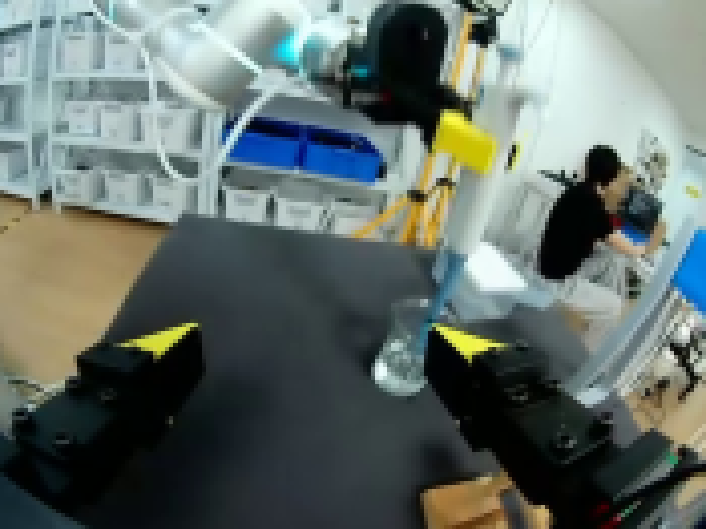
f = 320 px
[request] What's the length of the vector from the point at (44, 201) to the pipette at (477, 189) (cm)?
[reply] 267.9cm
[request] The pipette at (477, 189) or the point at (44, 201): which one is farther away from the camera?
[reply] The point at (44, 201)
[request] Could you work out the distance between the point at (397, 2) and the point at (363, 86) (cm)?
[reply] 8.0cm
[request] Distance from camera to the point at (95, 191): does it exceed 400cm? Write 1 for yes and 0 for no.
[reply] 0
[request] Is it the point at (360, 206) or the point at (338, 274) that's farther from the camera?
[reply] The point at (360, 206)
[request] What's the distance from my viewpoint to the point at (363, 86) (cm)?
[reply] 23.3cm
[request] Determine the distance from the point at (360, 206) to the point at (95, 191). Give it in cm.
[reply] 175.2cm
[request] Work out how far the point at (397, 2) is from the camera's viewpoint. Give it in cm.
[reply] 18.4cm
